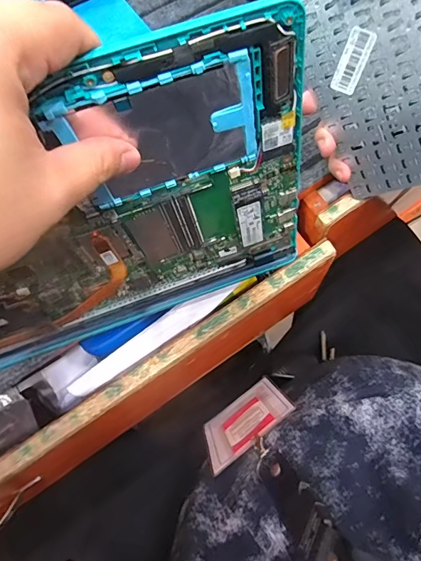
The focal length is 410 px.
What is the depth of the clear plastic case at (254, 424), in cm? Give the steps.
Opposite edges: (211, 467), (290, 401)
True size ≈ 11.1 cm
Size in the image = √((290 - 211)² + (467 - 401)²) = 103 px
Depth = focal length · true size / size in the image = 410 · 11.1 / 103 = 44.2 cm
